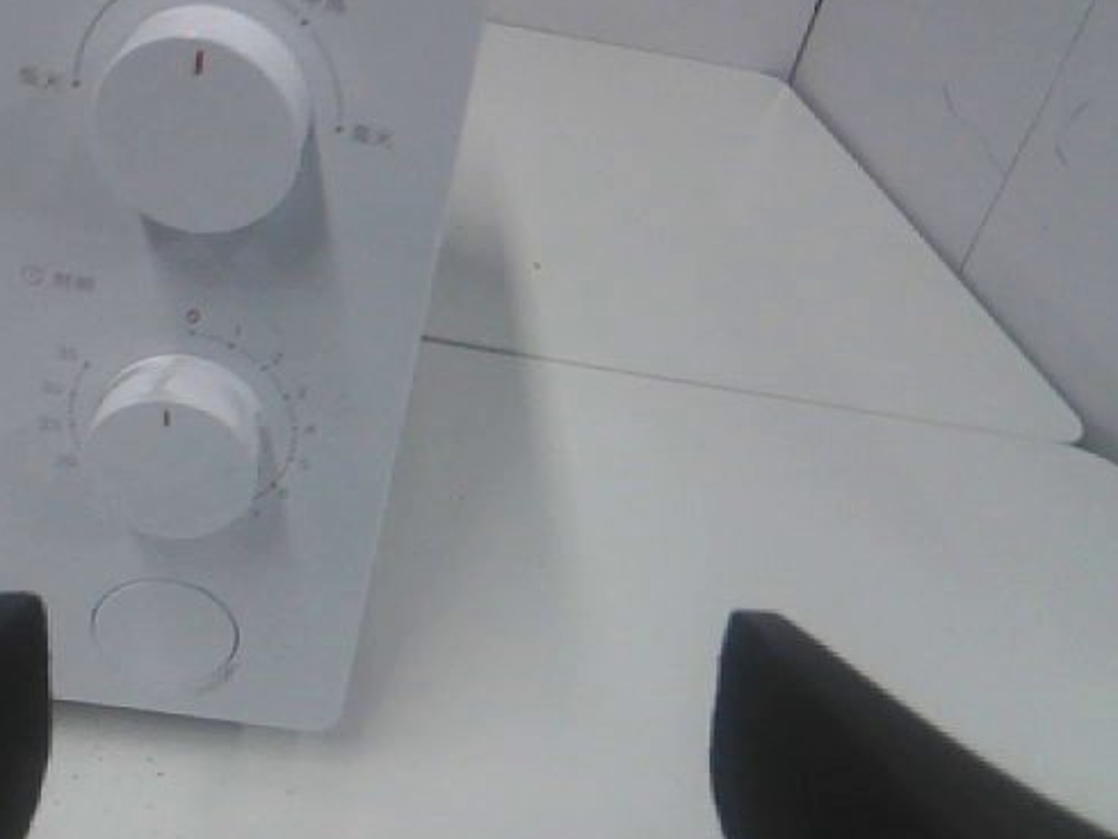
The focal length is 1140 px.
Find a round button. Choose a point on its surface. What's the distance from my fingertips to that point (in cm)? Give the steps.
Where the fingertips would meet: at (396, 681), depth ≈ 12.0 cm
Round button: at (165, 634), depth ≈ 27.1 cm
Ahead = object depth - fingertip depth = 27.1 - 12.0 = 15.1 cm
Right of the fingertips ≈ -5.5 cm
Down from the fingertips ≈ 2.8 cm
Straight-line distance = sqrt(ahead^2 + right^2 + down^2) = sqrt(15.1^2 + (-5.5)^2 + 2.8^2) = 16.3 cm
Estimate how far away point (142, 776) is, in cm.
28.3
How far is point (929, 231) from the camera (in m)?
0.694
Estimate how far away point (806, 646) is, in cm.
11.0
